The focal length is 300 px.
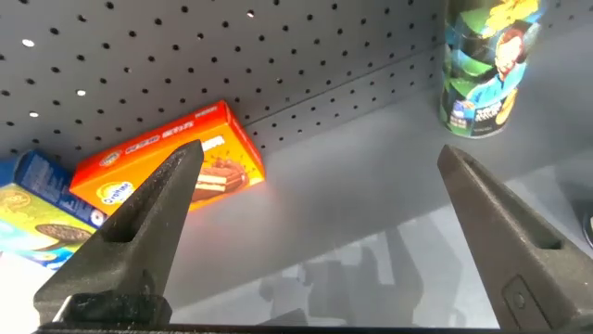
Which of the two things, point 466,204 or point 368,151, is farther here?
point 368,151

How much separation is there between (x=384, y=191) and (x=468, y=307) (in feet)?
0.409

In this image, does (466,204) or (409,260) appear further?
(409,260)

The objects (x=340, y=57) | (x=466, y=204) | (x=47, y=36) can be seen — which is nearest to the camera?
(x=466, y=204)

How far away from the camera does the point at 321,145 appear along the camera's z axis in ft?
1.239

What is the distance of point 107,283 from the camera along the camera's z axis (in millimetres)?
68

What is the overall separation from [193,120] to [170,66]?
0.057 meters

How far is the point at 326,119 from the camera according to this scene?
0.375 meters

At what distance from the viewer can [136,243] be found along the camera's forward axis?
0.257 feet

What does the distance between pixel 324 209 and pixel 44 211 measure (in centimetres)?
26.9

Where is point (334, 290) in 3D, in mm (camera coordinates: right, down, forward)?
(31, 107, 269)

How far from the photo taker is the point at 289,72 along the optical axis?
32.3cm

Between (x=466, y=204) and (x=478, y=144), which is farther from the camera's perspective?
(x=478, y=144)

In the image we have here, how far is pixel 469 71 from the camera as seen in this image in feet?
0.901

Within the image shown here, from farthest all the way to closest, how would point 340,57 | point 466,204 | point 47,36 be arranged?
1. point 340,57
2. point 47,36
3. point 466,204

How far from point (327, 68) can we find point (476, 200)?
10.18 inches

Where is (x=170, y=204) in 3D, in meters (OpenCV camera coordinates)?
(-0.041, 0.012, 0.097)

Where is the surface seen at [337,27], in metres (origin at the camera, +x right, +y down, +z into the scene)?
(0.038, -0.136, 0.300)

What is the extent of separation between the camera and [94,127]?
0.307 m

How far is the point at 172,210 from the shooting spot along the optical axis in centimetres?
9.9

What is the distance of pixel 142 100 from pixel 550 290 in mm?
328

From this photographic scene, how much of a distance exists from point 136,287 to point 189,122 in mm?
266

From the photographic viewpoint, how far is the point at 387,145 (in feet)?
1.161
